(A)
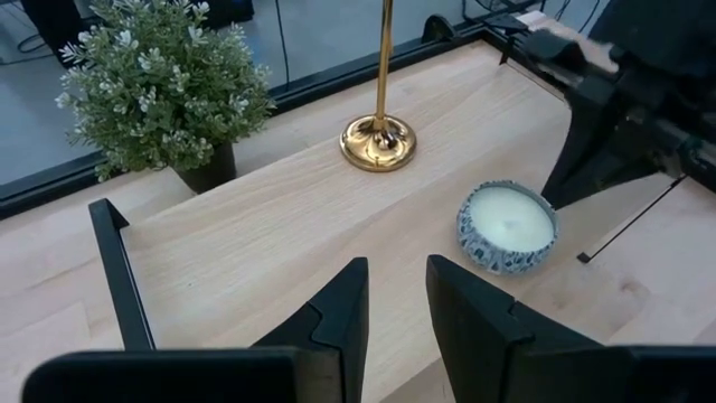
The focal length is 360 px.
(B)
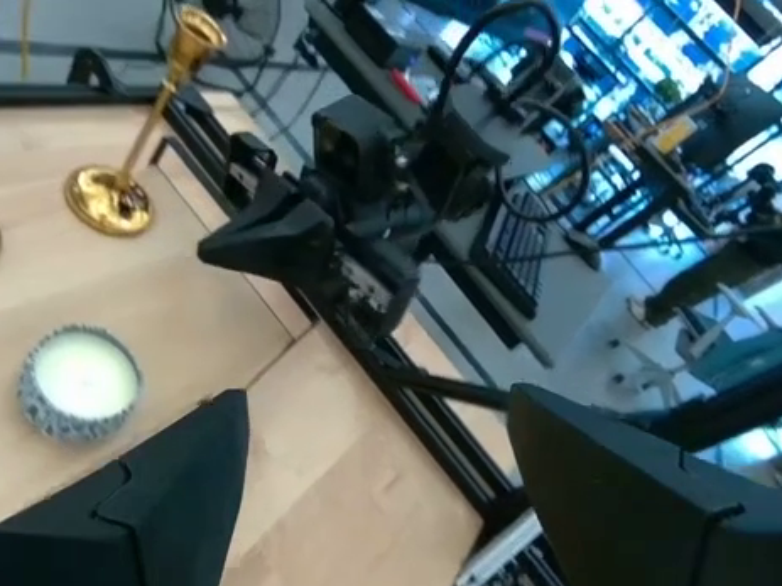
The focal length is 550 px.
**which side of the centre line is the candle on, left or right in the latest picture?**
left

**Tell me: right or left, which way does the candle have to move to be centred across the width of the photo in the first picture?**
left

